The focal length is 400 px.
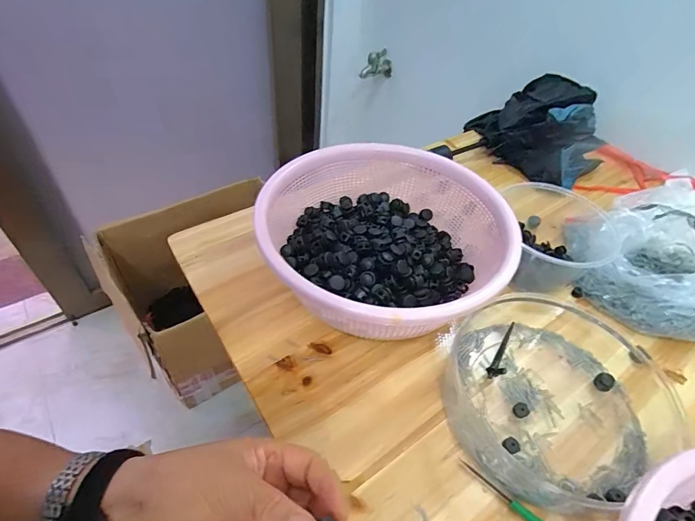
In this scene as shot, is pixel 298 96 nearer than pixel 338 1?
No

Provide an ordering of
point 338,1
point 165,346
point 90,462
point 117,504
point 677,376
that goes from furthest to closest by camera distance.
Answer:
point 338,1, point 165,346, point 677,376, point 90,462, point 117,504

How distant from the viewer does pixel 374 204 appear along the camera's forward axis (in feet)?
1.750

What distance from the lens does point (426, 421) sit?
0.379 metres

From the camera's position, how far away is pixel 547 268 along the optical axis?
493 millimetres

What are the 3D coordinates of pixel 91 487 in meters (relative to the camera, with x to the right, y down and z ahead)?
(-0.161, 0.143, 0.249)

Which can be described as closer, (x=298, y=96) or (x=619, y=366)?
(x=619, y=366)

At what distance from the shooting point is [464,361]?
42.2 centimetres

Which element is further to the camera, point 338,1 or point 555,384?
point 338,1

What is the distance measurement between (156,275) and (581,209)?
3.740 feet

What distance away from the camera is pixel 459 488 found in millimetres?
339

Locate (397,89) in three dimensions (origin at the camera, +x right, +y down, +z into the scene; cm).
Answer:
(17.7, -60.6, 140.1)

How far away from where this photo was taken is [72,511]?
0.796 feet

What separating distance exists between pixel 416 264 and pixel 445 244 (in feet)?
0.246

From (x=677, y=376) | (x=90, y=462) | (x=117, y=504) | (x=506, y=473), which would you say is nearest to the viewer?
(x=117, y=504)

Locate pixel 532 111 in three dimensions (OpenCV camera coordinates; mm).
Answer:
(322, -260, 688)

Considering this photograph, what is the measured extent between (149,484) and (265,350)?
7.48 inches

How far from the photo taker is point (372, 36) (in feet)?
4.134

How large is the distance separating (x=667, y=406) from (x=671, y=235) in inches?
9.24

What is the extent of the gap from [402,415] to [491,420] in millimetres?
86

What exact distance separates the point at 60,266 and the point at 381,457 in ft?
3.964

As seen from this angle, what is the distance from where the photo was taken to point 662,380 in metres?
0.431

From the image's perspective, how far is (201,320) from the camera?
2.896 feet
